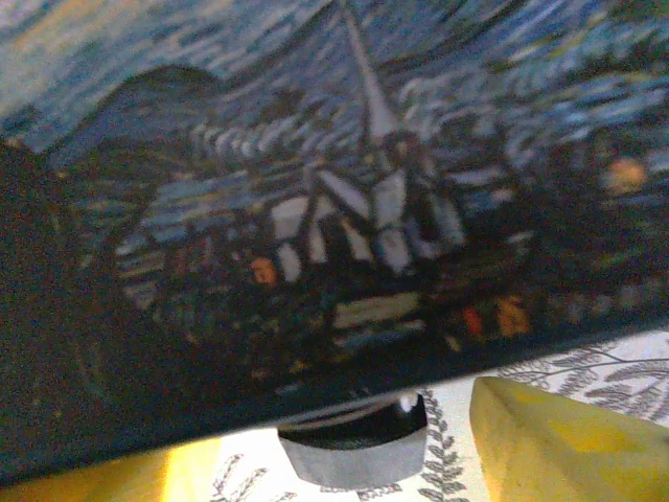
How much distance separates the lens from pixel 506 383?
3.37 inches

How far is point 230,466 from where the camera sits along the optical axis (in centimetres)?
11.2

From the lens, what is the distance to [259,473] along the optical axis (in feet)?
0.364

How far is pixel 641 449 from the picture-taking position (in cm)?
6.2

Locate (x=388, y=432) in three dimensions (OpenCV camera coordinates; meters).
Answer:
(0.010, 0.035, 0.079)

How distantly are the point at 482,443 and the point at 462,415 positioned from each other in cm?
2.1

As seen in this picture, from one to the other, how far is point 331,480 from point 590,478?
0.159ft

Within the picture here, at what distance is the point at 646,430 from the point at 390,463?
0.148 ft

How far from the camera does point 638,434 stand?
0.065 m

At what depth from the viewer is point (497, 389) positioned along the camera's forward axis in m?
0.082

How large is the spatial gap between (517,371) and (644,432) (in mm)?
42

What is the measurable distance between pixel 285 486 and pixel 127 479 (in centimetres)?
6.3

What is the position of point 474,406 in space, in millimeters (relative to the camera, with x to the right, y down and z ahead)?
(31, 35, 91)

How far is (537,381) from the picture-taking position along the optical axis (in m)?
0.107

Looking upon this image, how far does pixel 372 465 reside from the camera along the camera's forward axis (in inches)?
3.19

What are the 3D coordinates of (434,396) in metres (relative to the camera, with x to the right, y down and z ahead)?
(0.026, 0.039, 0.109)

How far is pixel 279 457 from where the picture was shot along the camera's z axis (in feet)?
0.364
